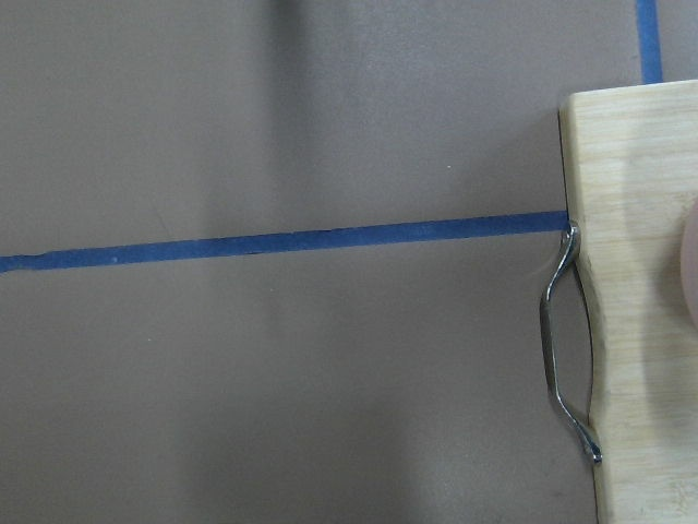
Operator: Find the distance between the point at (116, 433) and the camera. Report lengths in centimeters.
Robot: ~27.5 cm.
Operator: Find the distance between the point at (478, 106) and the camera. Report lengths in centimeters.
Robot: ~26.3 cm.
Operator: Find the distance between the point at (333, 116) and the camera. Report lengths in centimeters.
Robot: ~26.9 cm.
